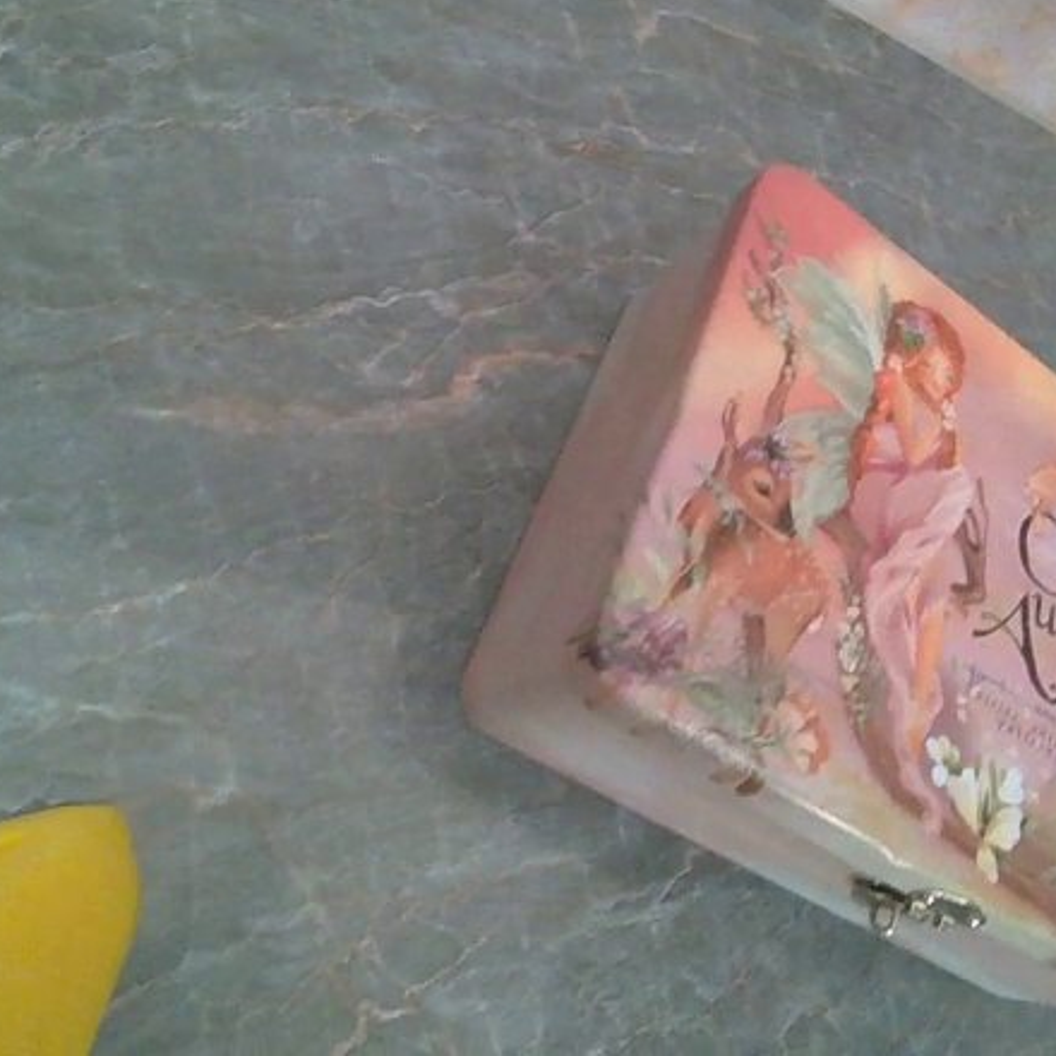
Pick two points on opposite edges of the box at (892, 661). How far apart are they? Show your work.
Real span ≈ 18.8 cm
Endpoints: (779, 882), (1044, 368)
Span in the image = √((1044 - 779)² + (882 - 368)²) = 578 px
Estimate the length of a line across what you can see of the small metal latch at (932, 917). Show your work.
Real span ≈ 2.8 cm
Endpoints: (870, 906), (980, 927)
Span in the image = √((980 - 870)² + (927 - 906)²) = 112 px
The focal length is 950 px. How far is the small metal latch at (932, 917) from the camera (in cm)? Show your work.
Depth = focal length × real span / span in the image = 950 × 2.8 / 112 = 23.8 cm
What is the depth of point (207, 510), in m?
0.25
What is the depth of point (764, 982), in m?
0.29
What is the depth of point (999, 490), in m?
0.29
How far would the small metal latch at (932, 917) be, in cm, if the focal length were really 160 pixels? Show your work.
Depth = focal length × real span / span in the image = 160 × 2.8 / 112 = 4.0 cm
